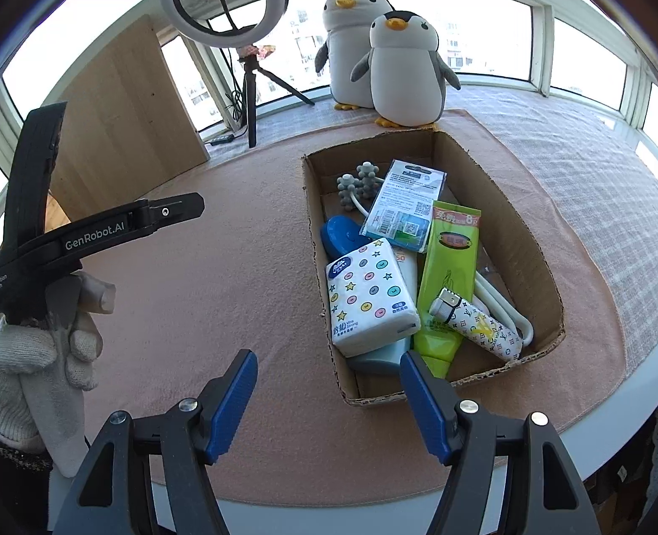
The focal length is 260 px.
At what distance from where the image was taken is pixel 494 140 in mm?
331

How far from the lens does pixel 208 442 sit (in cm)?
5.7

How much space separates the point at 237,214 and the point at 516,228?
33.7cm

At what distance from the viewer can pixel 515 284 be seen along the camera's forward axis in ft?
0.61

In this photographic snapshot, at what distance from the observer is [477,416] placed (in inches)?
2.42

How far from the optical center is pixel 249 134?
45.2cm

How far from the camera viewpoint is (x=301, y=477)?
15.8 centimetres

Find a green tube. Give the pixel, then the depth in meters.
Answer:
[445,280], 0.187 meters

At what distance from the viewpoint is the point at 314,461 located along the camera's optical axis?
16.5 centimetres

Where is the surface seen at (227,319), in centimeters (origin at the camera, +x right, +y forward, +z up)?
(-10.8, 25.7, -5.4)

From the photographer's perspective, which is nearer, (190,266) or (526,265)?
(526,265)

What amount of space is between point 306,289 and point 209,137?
0.55m

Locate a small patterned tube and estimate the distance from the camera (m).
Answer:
(479, 323), 0.157 m

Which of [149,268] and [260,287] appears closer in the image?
[260,287]

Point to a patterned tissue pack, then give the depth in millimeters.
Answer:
[367,294], 160 millimeters

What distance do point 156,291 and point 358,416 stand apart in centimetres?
31.1

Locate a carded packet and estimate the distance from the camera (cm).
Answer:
[403,204], 22.8 cm

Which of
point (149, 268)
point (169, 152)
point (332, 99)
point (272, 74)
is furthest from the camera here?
point (332, 99)

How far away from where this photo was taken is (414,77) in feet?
0.97

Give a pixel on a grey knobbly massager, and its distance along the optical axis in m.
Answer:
(359, 184), 0.261 m

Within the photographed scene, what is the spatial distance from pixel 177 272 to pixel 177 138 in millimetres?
334

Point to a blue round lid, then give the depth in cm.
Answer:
[340,236], 21.4 cm

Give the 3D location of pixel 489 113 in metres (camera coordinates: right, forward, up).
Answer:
(0.328, 0.392, 0.325)
